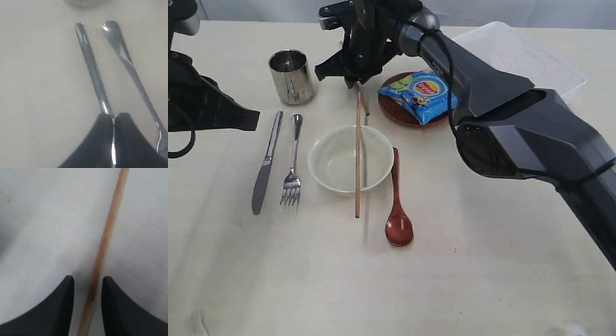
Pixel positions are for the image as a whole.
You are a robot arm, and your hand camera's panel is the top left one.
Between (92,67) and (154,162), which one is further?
(92,67)

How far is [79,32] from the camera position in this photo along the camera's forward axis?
327 millimetres

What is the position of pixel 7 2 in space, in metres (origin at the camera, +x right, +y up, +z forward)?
(-0.092, 0.098, 0.358)

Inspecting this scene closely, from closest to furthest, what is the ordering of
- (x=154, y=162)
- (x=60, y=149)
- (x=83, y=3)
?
1. (x=154, y=162)
2. (x=60, y=149)
3. (x=83, y=3)

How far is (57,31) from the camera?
33.6cm

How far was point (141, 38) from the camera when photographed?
319 mm

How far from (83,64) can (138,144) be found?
9.09 inches

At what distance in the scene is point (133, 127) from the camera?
0.104 meters

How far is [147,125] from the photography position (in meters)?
0.285

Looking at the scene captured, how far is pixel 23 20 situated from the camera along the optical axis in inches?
13.65

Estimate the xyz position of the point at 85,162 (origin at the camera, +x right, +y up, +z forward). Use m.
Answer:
(0.001, -0.021, 0.080)

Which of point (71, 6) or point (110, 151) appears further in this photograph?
point (71, 6)

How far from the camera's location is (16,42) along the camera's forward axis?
0.338m

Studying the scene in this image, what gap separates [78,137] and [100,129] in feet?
0.636

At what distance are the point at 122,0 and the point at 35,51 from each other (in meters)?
0.118

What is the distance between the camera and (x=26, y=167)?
0.289 meters
